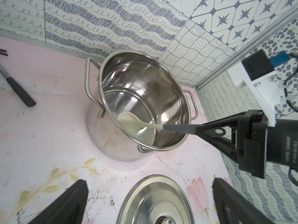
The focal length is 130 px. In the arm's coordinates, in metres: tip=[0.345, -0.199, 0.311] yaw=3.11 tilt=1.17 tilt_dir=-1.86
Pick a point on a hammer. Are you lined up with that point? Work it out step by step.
Hammer: at (5, 72)
Where the gripper would land, going straight down: (83, 205)
Error right in the picture ~ -0.249 m
Error up in the picture ~ 0.241 m
Picture right, in the arm's axes = (cos(yaw), sin(yaw)) = (cos(3.11), sin(3.11)) = (-1.000, 0.032)
Picture up, in the arm's axes = (-sin(yaw), cos(yaw)) = (-0.032, -1.000)
Move = error right * picture right + error up * picture up = -0.249 * (-1.000, 0.032) + 0.241 * (-0.032, -1.000) = (0.241, -0.249) m
Goal = tip + move = (0.345, -0.199) + (0.241, -0.249) = (0.586, -0.448) m
Distance to move = sqrt(0.241**2 + (-0.249)**2) = 0.347 m
Lined up (within 0.02 m)? 0.347 >= 0.02, so no
